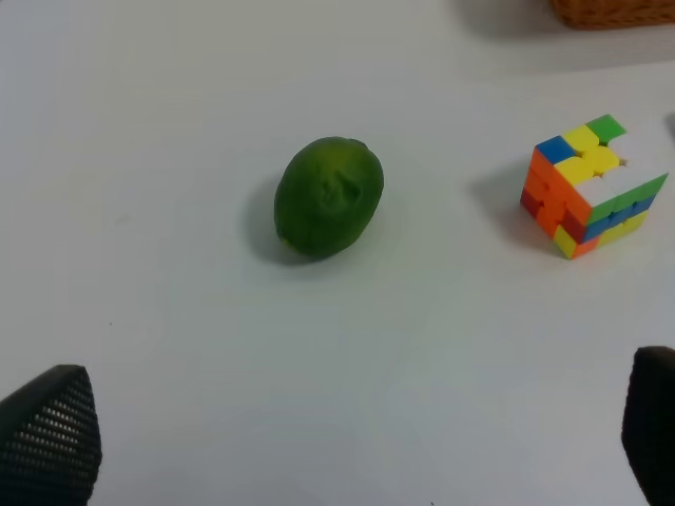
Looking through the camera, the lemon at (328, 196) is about 31.8 centimeters away.
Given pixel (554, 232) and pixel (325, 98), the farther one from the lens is pixel (325, 98).
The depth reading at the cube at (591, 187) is 30.8 centimeters.
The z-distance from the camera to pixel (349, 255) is 35.3 centimeters.
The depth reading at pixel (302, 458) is 29.3 centimeters.
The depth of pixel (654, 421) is 11.0 centimeters.
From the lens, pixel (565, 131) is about 39.3 centimeters away.
